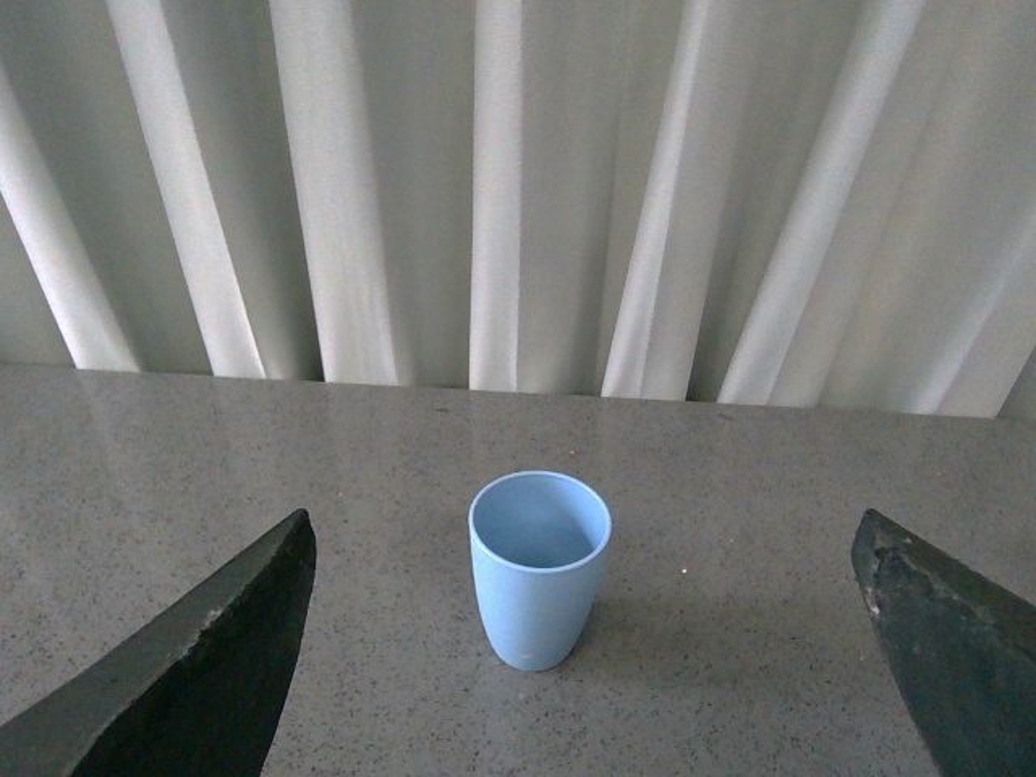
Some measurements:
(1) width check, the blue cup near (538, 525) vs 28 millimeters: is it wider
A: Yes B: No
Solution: A
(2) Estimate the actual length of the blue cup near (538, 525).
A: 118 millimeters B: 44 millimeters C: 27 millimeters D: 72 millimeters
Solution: A
